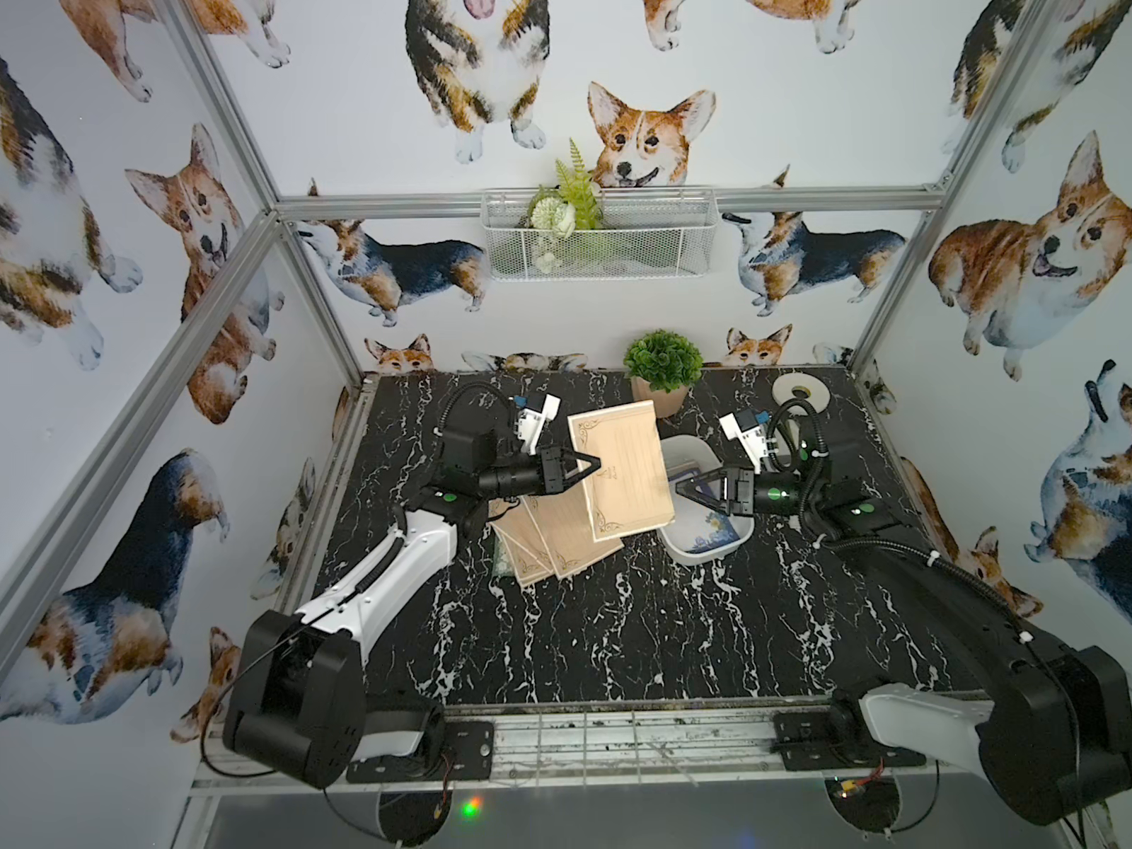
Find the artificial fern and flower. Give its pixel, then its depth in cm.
(558, 211), 83.1 cm
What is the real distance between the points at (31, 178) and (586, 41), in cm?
68.7
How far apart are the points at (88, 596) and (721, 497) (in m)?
0.732
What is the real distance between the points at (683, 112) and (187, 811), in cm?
124.8
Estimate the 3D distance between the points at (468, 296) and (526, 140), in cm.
34.3
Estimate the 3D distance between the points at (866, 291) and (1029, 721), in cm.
91.1
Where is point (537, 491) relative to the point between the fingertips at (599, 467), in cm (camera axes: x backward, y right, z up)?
5.6, -8.5, -2.7
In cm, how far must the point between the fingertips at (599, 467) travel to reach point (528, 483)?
11.7
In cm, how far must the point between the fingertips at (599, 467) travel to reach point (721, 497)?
18.0
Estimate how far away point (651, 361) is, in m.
1.021
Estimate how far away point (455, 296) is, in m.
1.110
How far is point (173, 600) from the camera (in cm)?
69.9
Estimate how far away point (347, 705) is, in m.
0.434
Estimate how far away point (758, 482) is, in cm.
69.2
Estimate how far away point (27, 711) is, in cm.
51.4
